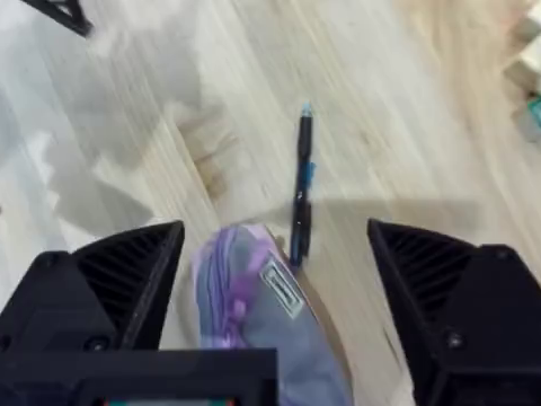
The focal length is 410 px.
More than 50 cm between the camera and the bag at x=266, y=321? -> nope
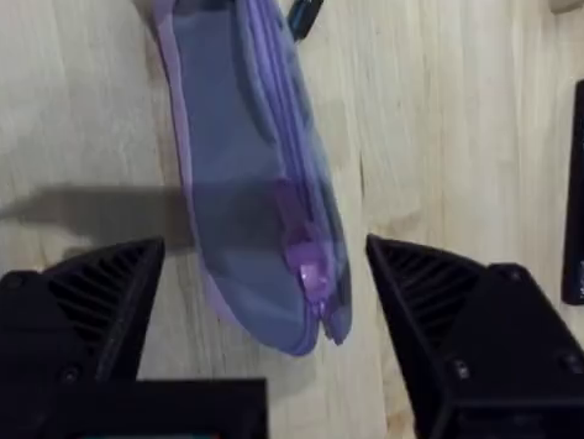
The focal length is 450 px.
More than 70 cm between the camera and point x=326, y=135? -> nope
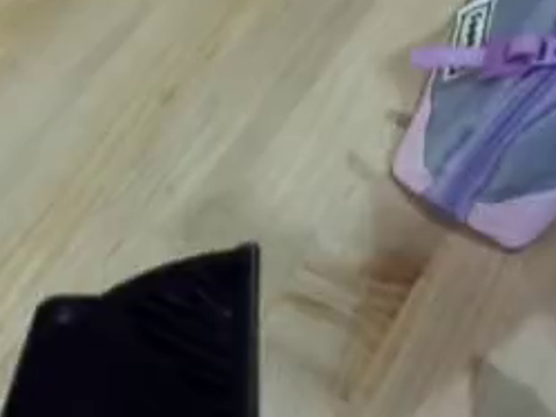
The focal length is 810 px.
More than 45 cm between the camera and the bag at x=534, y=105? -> nope
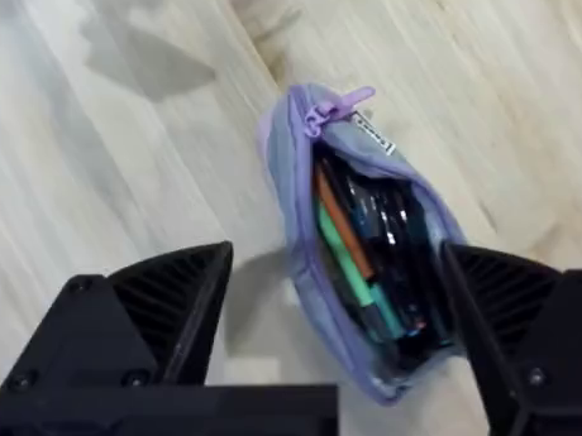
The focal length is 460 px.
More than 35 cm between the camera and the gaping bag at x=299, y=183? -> nope
